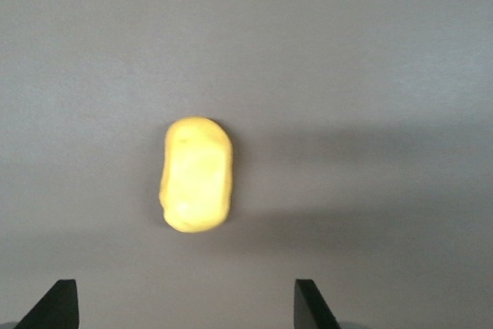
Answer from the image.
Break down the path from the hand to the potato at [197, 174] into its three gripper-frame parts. Right 0.1 centimetres, up 4.5 centimetres and forward 11.6 centimetres.
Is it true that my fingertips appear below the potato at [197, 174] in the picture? Yes.
